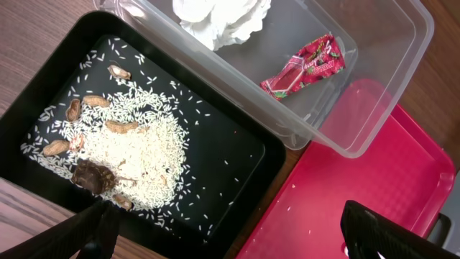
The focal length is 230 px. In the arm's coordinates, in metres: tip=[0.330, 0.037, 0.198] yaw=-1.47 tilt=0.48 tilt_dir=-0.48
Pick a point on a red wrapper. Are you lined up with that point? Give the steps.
Red wrapper: pixel (317, 62)
Going straight down, the gripper lands at: (184, 147)
Offset right in the picture ≈ 0.177 m
Offset up in the picture ≈ 0.115 m
Picture right, in the arm's axes = (cos(yaw), sin(yaw)) = (cos(-1.47), sin(-1.47)) = (0.101, -0.995)
Picture up, in the arm's axes = (-sin(yaw), cos(yaw)) = (0.995, 0.101)
Move = offset right × picture right + offset up × picture up = 0.177 × (0.101, -0.995) + 0.115 × (0.995, 0.101) = (0.132, -0.164) m
New position = tip + move = (0.330, 0.037) + (0.132, -0.164) = (0.462, -0.127) m
Distance to move = √(0.132² + (-0.164)²) = 0.211 m
Lined up (within 0.02 m)? 0.211 ≥ 0.02, so no
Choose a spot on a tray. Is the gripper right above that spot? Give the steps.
Tray: pixel (231, 141)
Going straight down, the gripper lands at: (184, 147)
Offset right in the picture ≈ 0.061 m
Offset up in the picture ≈ 0.006 m
Picture right, in the arm's axes = (cos(yaw), sin(yaw)) = (cos(-1.47), sin(-1.47)) = (0.101, -0.995)
Picture up, in the arm's axes = (-sin(yaw), cos(yaw)) = (0.995, 0.101)
Move = offset right × picture right + offset up × picture up = 0.061 × (0.101, -0.995) + 0.006 × (0.995, 0.101) = (0.012, -0.060) m
New position = tip + move = (0.330, 0.037) + (0.012, -0.060) = (0.342, -0.023) m
Distance to move = √(0.012² + (-0.060)²) = 0.061 m
Lined up (within 0.02 m)? 0.061 ≥ 0.02, so no
